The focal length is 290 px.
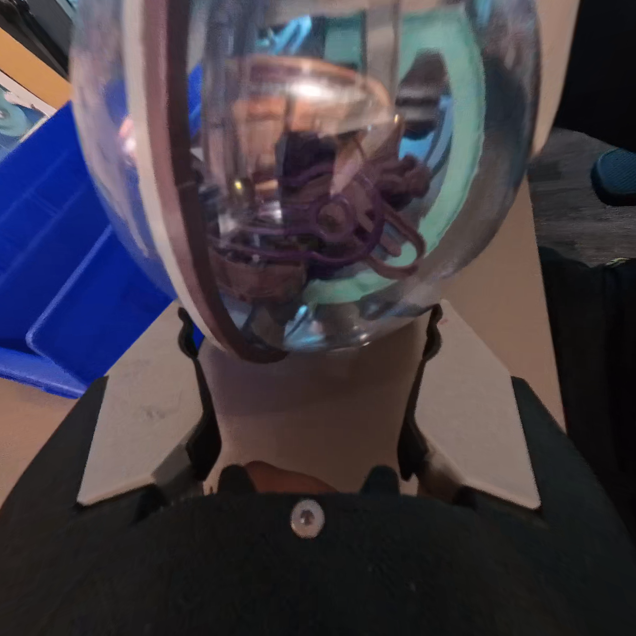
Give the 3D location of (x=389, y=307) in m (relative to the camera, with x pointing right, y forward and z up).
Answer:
(0.024, 0.096, 0.003)

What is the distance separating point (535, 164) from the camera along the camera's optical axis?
121.1cm

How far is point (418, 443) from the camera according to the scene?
69mm

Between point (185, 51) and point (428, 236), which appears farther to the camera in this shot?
point (428, 236)

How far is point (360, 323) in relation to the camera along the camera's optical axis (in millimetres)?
97

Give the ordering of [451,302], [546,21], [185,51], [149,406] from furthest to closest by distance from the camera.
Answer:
1. [451,302]
2. [546,21]
3. [149,406]
4. [185,51]

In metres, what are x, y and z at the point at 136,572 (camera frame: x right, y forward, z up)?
(-0.028, 0.043, -0.039)

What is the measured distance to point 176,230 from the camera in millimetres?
61

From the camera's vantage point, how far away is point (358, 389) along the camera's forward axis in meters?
0.170

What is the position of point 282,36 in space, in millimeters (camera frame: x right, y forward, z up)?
(-7, 58, 57)

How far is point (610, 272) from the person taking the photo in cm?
31.8

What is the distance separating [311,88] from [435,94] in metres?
0.029

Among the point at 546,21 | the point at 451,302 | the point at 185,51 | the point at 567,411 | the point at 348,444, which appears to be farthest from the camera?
the point at 567,411

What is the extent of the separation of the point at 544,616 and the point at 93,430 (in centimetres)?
9.0

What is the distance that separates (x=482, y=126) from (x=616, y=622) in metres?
0.097

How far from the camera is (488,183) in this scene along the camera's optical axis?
0.080 m

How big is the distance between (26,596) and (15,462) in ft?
0.826

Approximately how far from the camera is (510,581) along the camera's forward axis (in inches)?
1.71

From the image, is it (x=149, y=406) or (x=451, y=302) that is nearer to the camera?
(x=149, y=406)

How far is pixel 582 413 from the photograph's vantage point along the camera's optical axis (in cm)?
26.0

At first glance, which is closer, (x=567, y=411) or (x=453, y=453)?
(x=453, y=453)

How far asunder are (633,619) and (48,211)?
410 millimetres

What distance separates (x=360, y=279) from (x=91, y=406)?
8.0 cm
